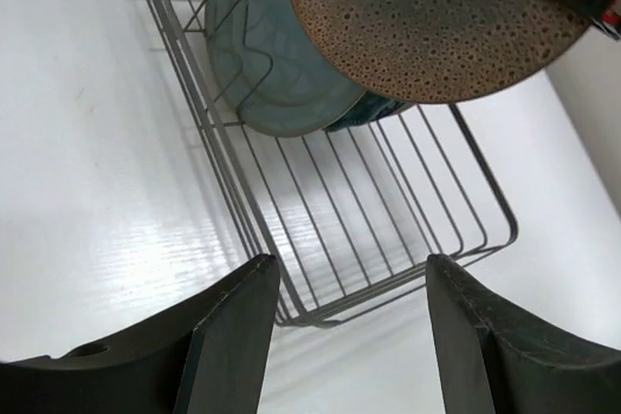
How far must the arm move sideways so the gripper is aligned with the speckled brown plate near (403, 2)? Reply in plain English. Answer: The left/right gap between the gripper fingers and the speckled brown plate near (403, 2) measures 3.1 cm to the right.
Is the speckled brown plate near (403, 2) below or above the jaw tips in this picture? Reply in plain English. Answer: In the picture, the speckled brown plate near (403, 2) is above the jaw tips.
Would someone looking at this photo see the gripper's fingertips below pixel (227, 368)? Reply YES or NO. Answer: NO.
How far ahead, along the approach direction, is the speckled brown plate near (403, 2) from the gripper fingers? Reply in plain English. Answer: Only counting the approach direction, the speckled brown plate near (403, 2) is forward of the fingertip plane by 23.3 cm.
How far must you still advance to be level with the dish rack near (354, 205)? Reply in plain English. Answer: The fingertips would draw even with the dish rack after a forward move of 23.6 cm.
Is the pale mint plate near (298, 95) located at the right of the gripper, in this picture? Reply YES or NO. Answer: NO.
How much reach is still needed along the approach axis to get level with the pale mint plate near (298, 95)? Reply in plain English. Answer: Ignoring sideways offset, the pale mint plate near (298, 95) is ahead of the fingertips along the gripper's axis by 25.1 cm.
